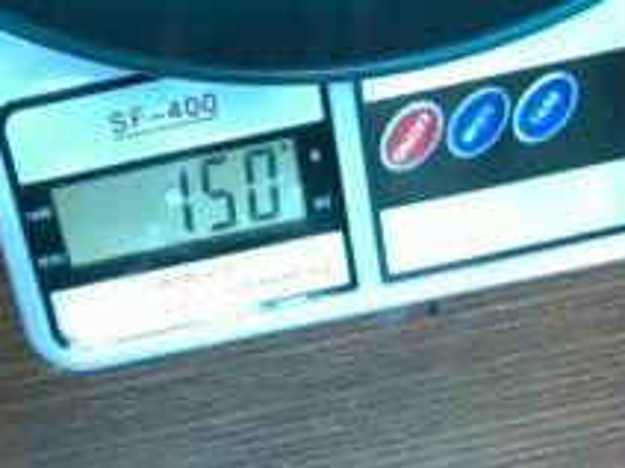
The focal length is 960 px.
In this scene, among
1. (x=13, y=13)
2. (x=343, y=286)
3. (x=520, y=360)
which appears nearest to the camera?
(x=13, y=13)

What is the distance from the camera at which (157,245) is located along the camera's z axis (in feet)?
0.675

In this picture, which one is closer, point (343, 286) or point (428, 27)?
point (428, 27)

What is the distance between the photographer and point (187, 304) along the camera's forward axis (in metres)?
0.210

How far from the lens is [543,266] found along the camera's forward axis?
22.3 centimetres

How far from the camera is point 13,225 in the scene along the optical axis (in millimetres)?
199

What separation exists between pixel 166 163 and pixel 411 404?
3.44 inches

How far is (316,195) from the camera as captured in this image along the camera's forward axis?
0.686 ft

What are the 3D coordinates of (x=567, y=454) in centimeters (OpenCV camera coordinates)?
(6.3, 5.6, 24.7)

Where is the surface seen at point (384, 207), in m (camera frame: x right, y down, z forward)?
(0.015, -0.005, 0.213)

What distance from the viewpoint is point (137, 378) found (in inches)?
8.92

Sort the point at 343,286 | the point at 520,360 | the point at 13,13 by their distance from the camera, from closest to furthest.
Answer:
the point at 13,13
the point at 343,286
the point at 520,360

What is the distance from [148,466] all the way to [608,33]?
5.61 inches

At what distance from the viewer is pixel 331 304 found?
216 millimetres

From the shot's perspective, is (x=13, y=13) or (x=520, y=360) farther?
(x=520, y=360)

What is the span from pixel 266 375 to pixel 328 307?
0.028m

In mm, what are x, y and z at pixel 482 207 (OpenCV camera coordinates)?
(36, -5, 217)

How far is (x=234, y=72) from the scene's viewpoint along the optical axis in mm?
119

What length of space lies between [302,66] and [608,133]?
0.376 ft

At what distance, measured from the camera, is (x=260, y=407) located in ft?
0.763

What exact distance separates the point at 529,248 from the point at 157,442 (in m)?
0.098

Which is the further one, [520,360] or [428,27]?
[520,360]
